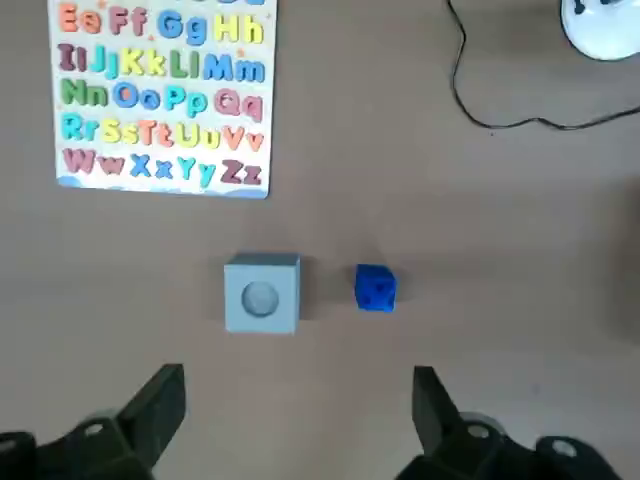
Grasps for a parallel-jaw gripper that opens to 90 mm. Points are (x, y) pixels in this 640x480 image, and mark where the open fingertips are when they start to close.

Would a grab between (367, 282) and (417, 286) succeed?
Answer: No

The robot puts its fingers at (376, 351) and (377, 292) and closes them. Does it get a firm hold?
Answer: No

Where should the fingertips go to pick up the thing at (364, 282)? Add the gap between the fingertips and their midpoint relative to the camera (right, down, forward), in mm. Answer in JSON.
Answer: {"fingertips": [[350, 288], [400, 290]], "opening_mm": 65, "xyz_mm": [71, 58, 514]}

